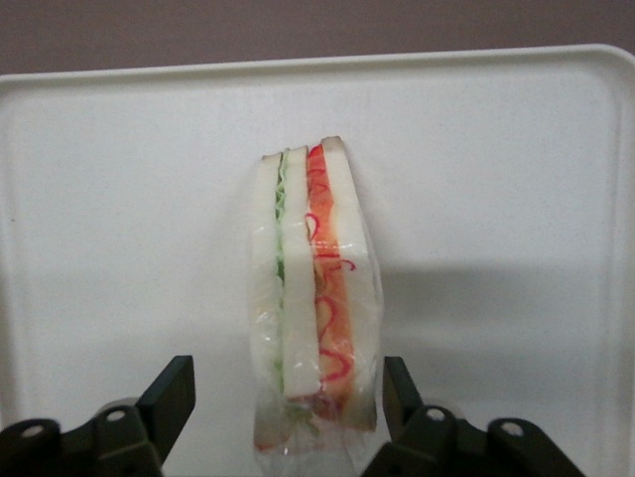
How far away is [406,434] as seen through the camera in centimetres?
9.9

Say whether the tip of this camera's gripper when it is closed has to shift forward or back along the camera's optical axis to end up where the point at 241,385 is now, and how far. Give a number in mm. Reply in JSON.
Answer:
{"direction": "forward", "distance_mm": 74}

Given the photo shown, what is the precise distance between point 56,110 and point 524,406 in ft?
1.077

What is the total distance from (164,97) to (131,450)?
19.2 cm

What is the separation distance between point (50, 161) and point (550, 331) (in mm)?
312

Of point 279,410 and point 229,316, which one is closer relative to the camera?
point 279,410

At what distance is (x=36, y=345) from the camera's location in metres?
0.242

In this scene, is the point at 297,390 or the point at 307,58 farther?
the point at 307,58

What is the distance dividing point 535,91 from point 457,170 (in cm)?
5.9

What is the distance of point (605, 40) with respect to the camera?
206 mm

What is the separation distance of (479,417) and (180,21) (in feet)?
0.955

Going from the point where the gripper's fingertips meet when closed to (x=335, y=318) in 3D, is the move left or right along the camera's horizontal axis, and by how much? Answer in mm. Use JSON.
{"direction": "right", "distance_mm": 18}

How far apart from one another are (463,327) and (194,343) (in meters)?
0.162

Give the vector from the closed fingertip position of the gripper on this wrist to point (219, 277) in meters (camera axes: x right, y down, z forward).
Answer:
(-0.048, -0.032, 0.067)

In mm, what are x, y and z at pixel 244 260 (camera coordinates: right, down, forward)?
(-45, 10, 229)

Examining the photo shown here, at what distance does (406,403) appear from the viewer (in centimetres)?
11.7

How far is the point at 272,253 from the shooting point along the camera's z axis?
149 millimetres

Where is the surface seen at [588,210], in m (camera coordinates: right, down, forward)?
(0.151, -0.019, 0.215)

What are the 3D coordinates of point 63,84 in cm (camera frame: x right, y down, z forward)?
(-14.9, -9.2, 22.2)

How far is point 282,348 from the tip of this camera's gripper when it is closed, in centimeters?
2.7

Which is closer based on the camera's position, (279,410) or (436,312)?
(279,410)

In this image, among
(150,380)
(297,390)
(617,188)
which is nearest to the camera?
(297,390)

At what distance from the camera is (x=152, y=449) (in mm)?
89

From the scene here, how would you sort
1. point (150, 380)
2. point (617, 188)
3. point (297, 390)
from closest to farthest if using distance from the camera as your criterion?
point (297, 390) < point (617, 188) < point (150, 380)

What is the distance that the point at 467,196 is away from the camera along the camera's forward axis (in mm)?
218

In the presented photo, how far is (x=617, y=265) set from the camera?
8.53 inches

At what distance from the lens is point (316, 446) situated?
143mm
